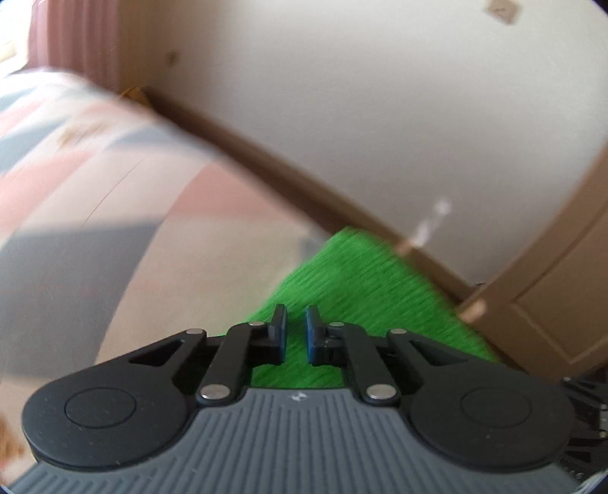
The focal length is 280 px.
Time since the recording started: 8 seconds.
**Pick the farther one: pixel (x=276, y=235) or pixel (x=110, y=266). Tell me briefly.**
Pixel (x=276, y=235), by depth.

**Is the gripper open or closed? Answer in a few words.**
Nearly closed, with a narrow gap

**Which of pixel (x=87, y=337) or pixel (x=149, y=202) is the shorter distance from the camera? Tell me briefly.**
Should be pixel (x=87, y=337).

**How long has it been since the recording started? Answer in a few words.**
8 seconds

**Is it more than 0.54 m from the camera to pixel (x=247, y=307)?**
No

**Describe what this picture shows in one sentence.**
A black and grey gripper is in front of a green cloth item beside a surface covered with a pink, grey and white patterned sheet, with a pale wall and a brown door behind.

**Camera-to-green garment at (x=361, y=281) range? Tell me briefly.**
0.207 m or so.

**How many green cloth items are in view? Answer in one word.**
One

